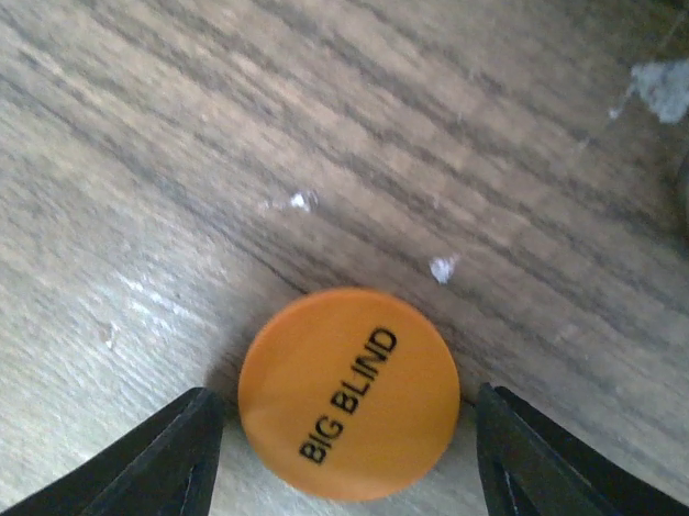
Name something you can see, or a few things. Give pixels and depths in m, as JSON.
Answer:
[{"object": "orange disc", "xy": [348, 393], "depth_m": 0.089}]

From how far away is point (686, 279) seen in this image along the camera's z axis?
0.304 ft

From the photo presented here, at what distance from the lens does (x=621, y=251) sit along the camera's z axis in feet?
0.301

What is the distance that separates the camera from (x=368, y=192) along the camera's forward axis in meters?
0.090

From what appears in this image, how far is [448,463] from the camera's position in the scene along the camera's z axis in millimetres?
99

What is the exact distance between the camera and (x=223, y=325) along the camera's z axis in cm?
9.4

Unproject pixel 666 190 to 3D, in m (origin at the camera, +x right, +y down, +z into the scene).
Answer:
(0.068, -0.014, 0.090)

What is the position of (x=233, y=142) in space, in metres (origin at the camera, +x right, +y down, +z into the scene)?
(-0.023, -0.024, 0.089)

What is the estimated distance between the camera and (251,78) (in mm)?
87

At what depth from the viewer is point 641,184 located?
0.090 metres

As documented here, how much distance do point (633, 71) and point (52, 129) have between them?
121mm

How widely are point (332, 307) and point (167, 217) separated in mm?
40

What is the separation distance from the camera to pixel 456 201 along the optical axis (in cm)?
9.0

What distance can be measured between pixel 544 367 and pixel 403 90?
0.068 m

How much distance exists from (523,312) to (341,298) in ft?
0.133
